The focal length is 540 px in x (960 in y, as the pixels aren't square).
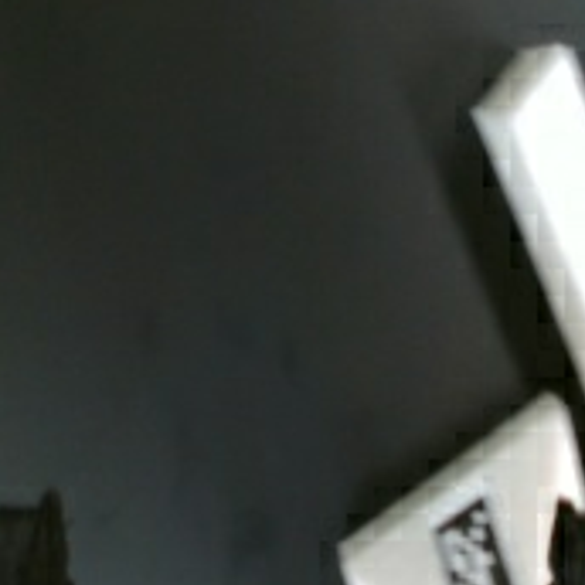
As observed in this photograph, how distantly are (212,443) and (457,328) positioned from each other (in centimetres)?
9.6

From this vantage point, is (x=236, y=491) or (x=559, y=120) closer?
(x=559, y=120)

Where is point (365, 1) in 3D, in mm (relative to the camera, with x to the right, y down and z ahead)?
(26, -58, 190)

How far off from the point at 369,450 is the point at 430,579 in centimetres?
3.3

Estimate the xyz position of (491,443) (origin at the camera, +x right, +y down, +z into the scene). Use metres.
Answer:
(0.073, 0.031, 0.202)

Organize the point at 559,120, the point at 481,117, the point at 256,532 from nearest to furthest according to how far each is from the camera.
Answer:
the point at 559,120 < the point at 481,117 < the point at 256,532

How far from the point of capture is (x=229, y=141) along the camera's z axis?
0.194m

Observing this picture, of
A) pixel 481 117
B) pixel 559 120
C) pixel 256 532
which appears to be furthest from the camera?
pixel 256 532

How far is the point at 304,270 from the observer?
200mm

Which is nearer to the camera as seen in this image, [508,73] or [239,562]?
[508,73]

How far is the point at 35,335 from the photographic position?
201 millimetres

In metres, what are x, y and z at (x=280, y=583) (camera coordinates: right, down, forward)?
(-0.005, 0.064, 0.214)

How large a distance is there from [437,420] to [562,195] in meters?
0.065

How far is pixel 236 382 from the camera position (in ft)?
0.671

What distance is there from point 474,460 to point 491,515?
0.012 metres

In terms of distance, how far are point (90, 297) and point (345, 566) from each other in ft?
0.368

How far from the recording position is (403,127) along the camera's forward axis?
195 mm

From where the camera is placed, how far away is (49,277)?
0.199m

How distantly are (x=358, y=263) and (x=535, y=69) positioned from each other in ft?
0.223

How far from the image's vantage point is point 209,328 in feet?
0.663

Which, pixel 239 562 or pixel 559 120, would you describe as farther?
pixel 239 562

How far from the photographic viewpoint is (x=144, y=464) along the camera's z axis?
20.7 centimetres

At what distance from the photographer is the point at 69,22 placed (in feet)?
0.620
